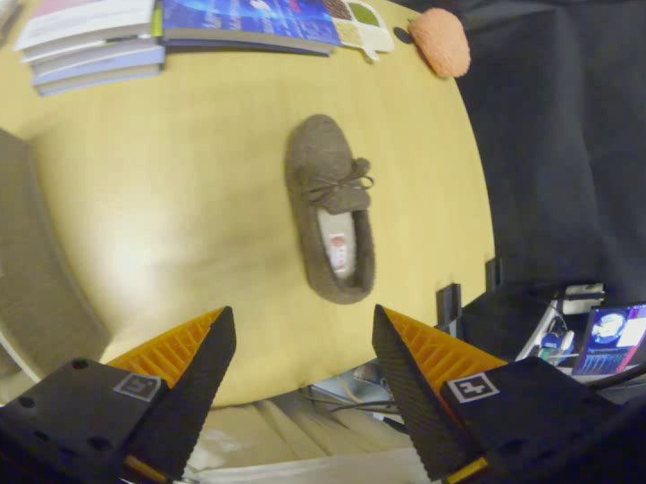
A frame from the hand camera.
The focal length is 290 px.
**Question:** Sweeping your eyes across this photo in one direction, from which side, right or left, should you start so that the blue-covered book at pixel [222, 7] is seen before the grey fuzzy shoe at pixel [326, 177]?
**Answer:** left

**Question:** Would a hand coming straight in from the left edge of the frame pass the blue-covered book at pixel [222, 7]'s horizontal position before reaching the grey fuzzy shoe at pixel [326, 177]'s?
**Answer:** yes

